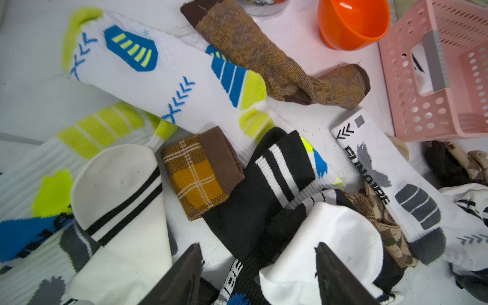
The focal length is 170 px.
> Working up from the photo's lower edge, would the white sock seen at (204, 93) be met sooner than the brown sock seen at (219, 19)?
Yes
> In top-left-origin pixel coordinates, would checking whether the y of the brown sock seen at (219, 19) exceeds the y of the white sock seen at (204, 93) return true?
No
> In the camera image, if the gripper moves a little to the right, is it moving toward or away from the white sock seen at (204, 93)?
Away from
